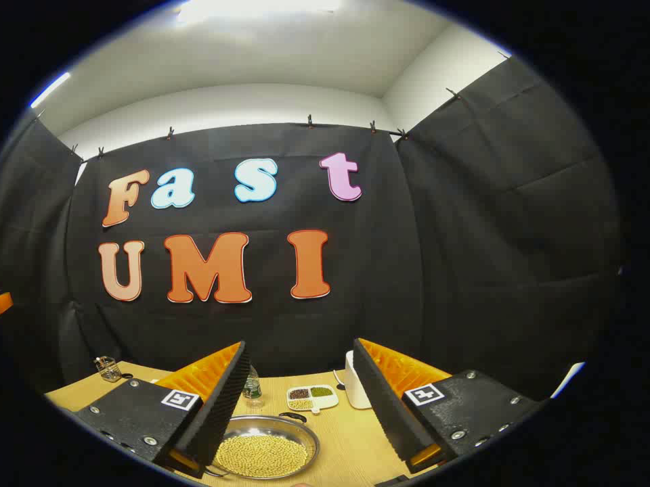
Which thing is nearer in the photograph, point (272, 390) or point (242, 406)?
point (242, 406)

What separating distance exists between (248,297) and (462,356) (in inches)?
36.63

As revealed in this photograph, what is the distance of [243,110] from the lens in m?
1.325

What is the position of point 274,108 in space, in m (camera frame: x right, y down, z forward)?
(-0.361, -1.246, 1.406)

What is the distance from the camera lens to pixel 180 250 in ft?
2.378

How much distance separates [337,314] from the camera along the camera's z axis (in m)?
0.844

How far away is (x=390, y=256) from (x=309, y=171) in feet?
1.843

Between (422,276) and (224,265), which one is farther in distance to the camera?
(422,276)

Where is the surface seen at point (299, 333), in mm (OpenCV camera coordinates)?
(-92, 403, 792)

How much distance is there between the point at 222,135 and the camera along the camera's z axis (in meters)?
0.883

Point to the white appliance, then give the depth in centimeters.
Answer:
(355, 389), 44.3 centimeters

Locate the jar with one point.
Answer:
[108,368]

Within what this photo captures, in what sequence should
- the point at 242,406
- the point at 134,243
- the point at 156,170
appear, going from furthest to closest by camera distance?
1. the point at 156,170
2. the point at 134,243
3. the point at 242,406

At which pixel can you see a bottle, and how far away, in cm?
[251,385], 45.6 cm

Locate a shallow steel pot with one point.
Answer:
(267, 450)

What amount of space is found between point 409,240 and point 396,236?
0.075m

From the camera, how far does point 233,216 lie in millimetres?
812

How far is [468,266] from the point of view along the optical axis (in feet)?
2.407

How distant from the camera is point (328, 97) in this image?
1.617m

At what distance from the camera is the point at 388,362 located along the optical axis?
4.30 inches

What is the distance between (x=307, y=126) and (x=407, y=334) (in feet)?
4.248
